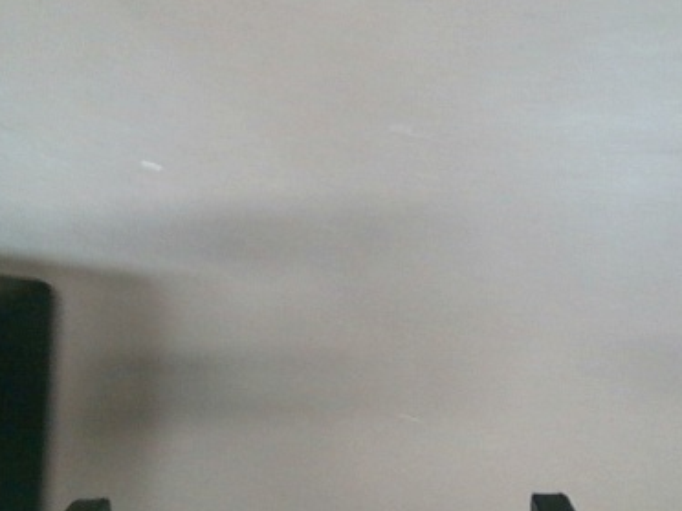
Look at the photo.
<question>Estimate depth: point (54, 281). Round it.</question>
<answer>16 in</answer>
<question>Next, the distance between point (101, 281) and point (560, 163). Round it.</question>
<answer>10 in</answer>
<question>How far into the scene is point (101, 281), counting from the camera? Round it.</question>
<answer>16 in</answer>
<question>Would point (272, 359) be more than 30 in from the camera in this shot? Yes or no?</question>
<answer>no</answer>
<question>Please estimate how far point (54, 281) lies from point (4, 105). Round it.</question>
<answer>4 in</answer>
